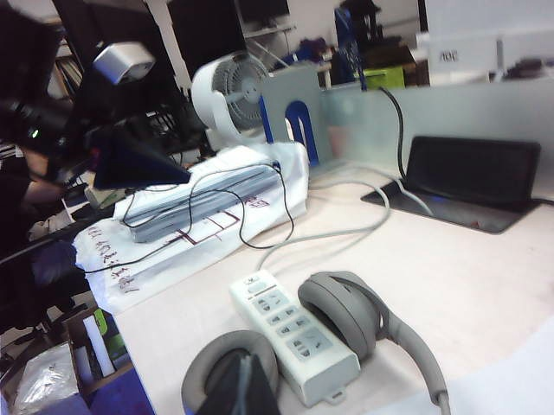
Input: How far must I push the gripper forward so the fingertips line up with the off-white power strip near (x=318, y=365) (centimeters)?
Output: 15.4 cm
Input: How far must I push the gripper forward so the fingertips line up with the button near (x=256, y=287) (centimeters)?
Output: 28.7 cm
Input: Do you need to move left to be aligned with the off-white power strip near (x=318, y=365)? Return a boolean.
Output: false
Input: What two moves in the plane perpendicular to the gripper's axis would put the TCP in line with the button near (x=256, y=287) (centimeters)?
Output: left: 2.7 cm, down: 24.7 cm
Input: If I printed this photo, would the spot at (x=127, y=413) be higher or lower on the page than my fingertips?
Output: lower
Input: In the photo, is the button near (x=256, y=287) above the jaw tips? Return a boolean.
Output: true
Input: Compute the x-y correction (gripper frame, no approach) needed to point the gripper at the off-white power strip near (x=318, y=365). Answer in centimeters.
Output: right: 3.6 cm, down: 20.9 cm
